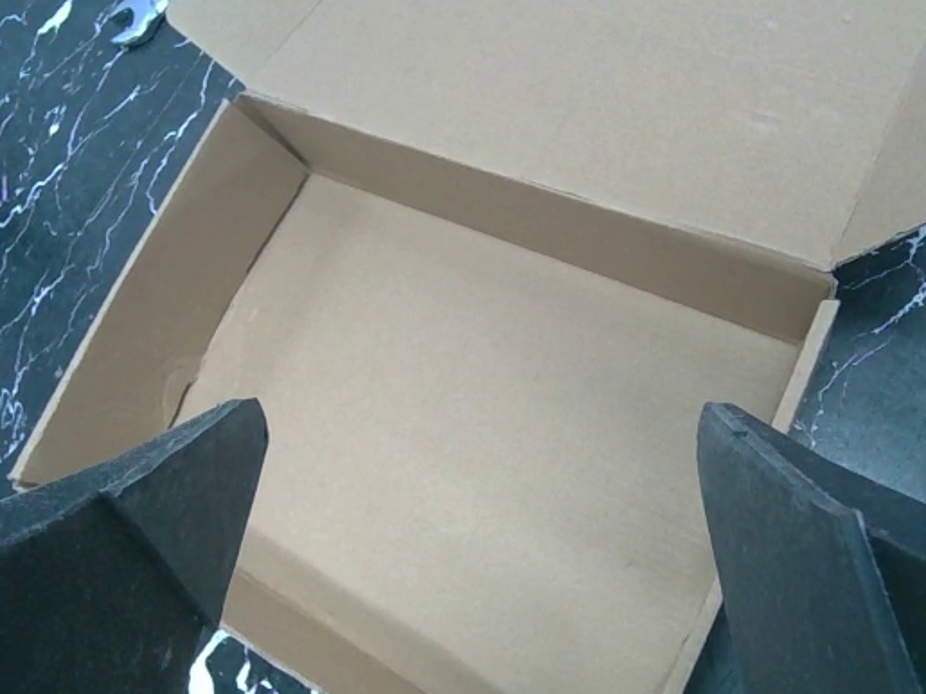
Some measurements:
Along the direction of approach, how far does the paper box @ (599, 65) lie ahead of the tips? 190 mm
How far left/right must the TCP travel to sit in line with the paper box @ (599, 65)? right: 43 mm
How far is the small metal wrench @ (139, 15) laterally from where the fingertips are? left: 209 mm
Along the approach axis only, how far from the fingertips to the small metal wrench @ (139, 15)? 352 mm
